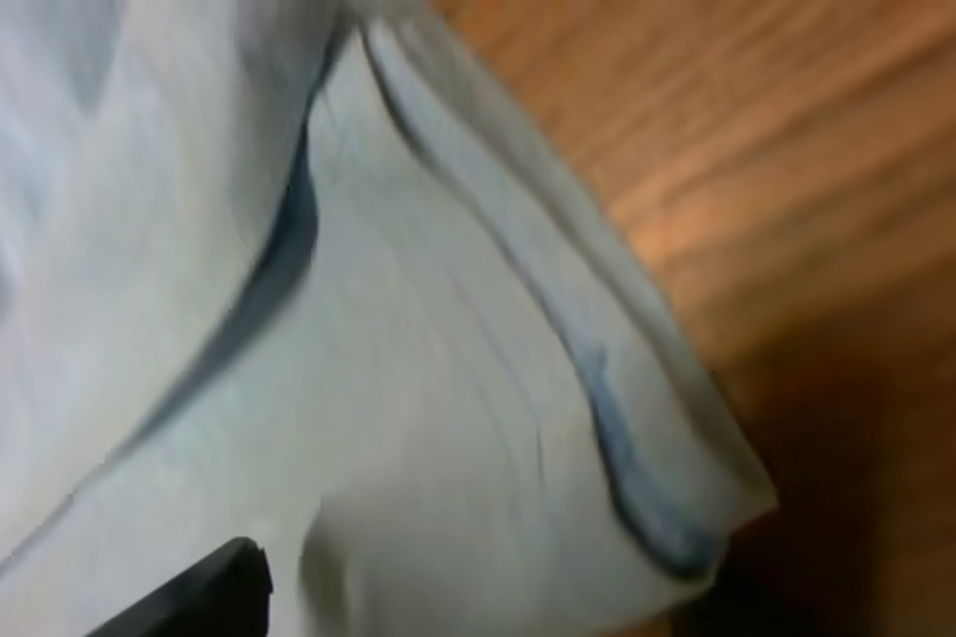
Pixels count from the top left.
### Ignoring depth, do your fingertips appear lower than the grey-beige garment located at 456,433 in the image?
Yes.

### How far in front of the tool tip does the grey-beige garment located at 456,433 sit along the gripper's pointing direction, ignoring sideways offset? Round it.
2 centimeters forward.

